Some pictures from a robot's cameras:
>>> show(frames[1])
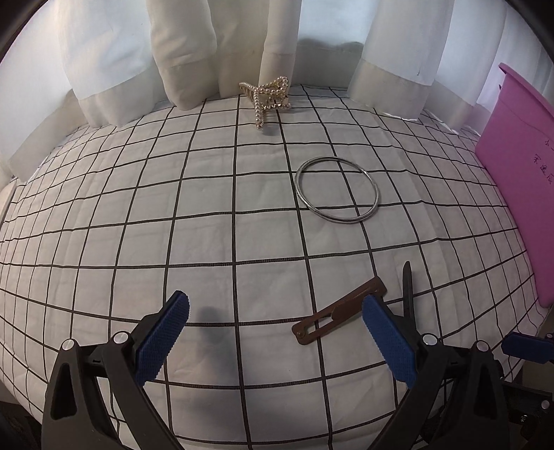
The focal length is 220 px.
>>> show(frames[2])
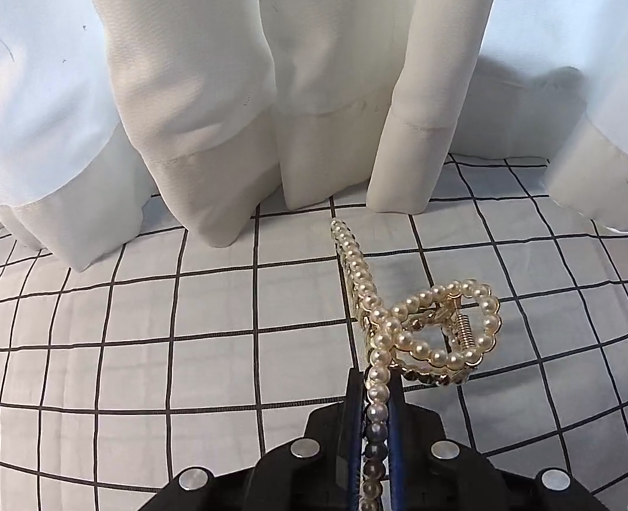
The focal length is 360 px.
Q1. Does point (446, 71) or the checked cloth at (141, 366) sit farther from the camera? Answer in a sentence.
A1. My answer is the checked cloth at (141, 366).

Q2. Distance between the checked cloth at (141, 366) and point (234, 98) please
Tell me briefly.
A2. Somewhere around 0.14 m.

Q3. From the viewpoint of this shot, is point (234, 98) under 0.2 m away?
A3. Yes

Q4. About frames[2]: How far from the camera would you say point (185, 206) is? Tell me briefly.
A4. Close to 0.18 m.

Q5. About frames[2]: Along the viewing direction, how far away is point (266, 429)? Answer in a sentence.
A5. I'd say 0.14 m.

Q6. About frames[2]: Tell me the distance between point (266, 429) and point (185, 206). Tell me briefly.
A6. Straight line: 0.12 m.

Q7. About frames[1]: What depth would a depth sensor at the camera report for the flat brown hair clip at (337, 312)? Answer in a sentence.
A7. It's roughly 0.12 m from the lens.

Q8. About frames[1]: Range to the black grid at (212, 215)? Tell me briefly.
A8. Roughly 0.15 m.

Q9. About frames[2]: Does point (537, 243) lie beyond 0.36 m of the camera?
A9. No

